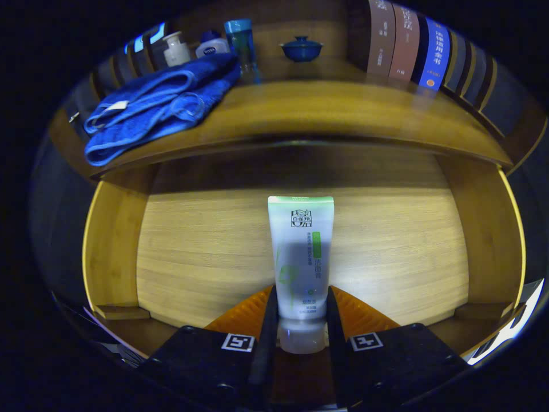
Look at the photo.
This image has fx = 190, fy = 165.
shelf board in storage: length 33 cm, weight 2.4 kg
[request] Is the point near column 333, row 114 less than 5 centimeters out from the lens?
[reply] No
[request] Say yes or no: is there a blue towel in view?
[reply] Yes
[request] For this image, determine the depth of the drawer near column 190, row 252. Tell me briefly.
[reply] It's roughly 21.7 centimeters from the lens.
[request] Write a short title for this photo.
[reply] Gripper Holding a Tube Over a Drawer
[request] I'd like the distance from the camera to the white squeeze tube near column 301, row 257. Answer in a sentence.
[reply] The white squeeze tube near column 301, row 257 sits about 10.5 centimeters away.
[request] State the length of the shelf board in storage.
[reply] 33 cm
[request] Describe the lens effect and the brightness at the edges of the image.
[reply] The view has strong fisheye distortion, and the edges fade to dark or black.
